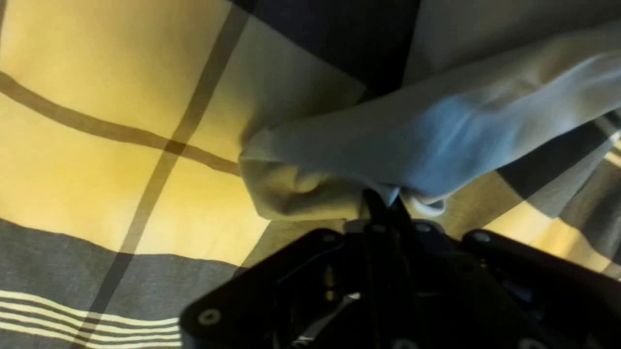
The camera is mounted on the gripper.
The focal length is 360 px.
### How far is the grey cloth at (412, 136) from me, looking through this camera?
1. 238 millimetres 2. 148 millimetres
2

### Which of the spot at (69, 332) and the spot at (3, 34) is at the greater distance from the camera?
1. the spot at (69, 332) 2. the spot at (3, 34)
1

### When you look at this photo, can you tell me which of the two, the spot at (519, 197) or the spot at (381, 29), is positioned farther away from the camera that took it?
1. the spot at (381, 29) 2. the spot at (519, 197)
2

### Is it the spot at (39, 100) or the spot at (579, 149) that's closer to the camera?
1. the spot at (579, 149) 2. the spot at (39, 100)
2

